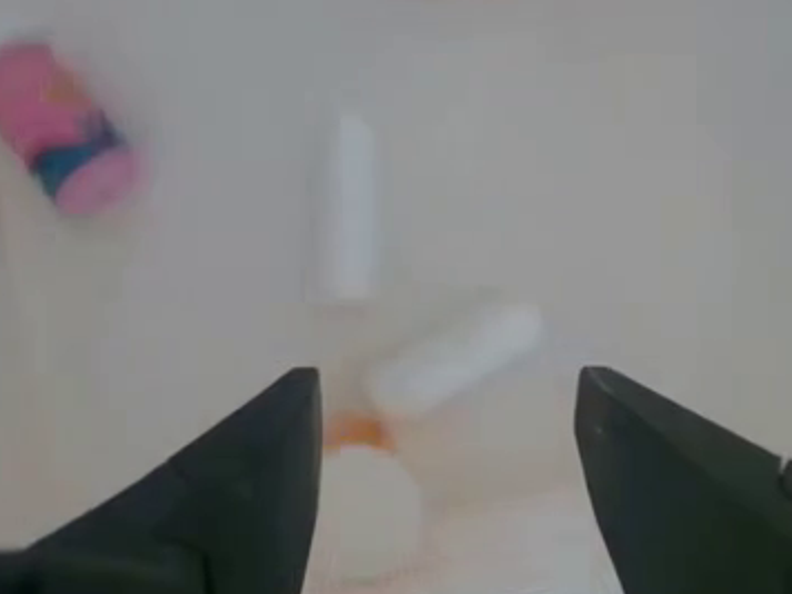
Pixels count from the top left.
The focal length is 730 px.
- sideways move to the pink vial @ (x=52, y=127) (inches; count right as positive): -5.2
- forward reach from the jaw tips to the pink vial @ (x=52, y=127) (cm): 18.1
